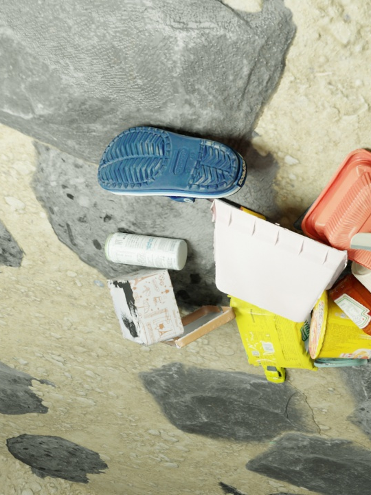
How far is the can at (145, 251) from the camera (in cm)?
119.3
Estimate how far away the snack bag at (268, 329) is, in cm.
129.7
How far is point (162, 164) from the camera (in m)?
0.935
